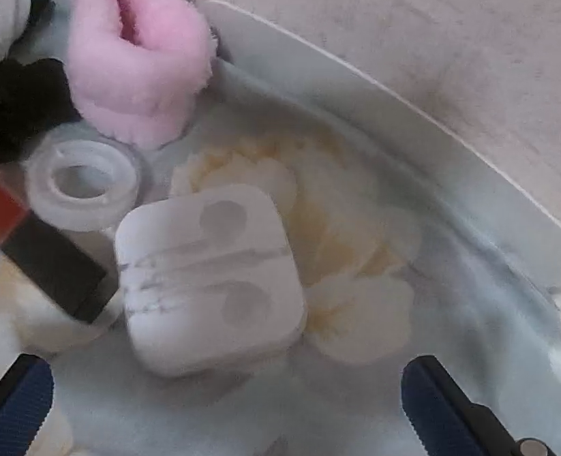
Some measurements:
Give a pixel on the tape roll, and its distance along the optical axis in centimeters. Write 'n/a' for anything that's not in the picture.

x=85, y=181, 14.1 cm

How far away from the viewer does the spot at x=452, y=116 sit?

11.8 cm or so.

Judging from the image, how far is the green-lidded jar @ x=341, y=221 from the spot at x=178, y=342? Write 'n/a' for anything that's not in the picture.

n/a

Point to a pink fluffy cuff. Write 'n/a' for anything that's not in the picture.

x=140, y=55

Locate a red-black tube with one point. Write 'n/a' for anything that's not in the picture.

x=34, y=242

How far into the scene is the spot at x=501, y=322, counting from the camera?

Estimated at 14.1 cm.

